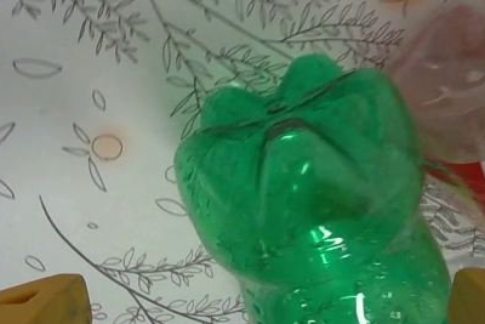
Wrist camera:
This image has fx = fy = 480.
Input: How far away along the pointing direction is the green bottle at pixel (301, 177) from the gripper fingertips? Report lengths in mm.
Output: around 18 millimeters
